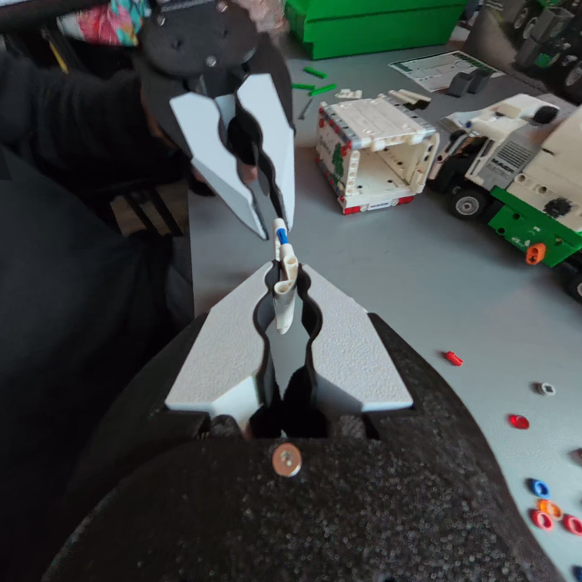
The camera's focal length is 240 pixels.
How far back from the lens is the white truck at (504, 164)? No need to be exact.
Answer: Approximately 19 cm
Please give distance of the spot at (242, 343) from the spot at (574, 481). No need to be exact.
Answer: Approximately 20 cm
Depth to the spot at (242, 343), please. No need to be exact.
Answer: Approximately 8 cm
Could you work out the distance between the white truck at (504, 164) and the spot at (336, 226)? No need to be exact.
Answer: Approximately 13 cm
Depth to the spot at (152, 227), please. No need to be exact.
Answer: Approximately 98 cm
Would you say the spot at (551, 316) or the spot at (574, 481) is farther from the camera?
Answer: The spot at (551, 316)
What depth would a depth sensor at the camera report for the spot at (572, 153)? No need to be exact.
Answer: Approximately 15 cm
What's the distance to the spot at (102, 416) from the camera position? No need to be exact.
Answer: Approximately 19 cm
